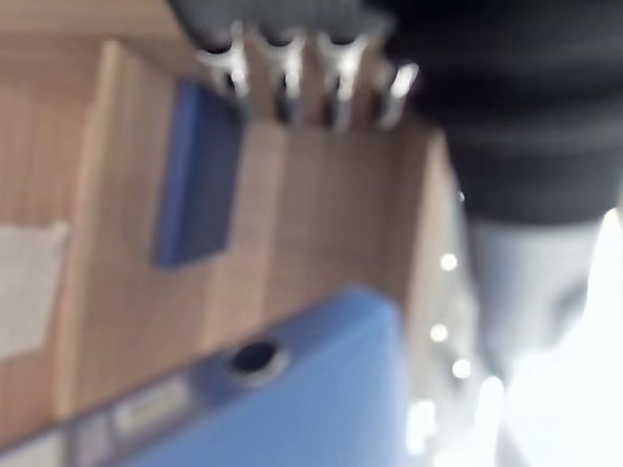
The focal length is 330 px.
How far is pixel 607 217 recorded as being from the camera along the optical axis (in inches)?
5.19

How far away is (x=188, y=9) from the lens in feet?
0.403

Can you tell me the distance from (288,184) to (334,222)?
103 millimetres

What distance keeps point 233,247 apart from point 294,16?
0.489m

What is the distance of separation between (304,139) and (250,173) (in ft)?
0.360

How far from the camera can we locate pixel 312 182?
57.0 cm

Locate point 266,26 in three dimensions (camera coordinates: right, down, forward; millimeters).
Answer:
(-17, -79, 130)

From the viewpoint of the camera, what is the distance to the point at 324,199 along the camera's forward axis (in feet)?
1.860

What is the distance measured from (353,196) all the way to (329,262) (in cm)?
12.0

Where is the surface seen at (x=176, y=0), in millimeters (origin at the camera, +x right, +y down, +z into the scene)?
(-47, -81, 119)

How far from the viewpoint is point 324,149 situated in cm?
56.7

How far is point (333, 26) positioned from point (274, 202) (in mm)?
459

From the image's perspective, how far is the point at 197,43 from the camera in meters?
0.156

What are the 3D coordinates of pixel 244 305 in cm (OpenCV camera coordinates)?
(-11.8, 12.8, 58.1)

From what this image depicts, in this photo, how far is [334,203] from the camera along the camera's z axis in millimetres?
564

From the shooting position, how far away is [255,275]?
58.0 centimetres

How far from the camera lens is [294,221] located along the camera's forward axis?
574 millimetres
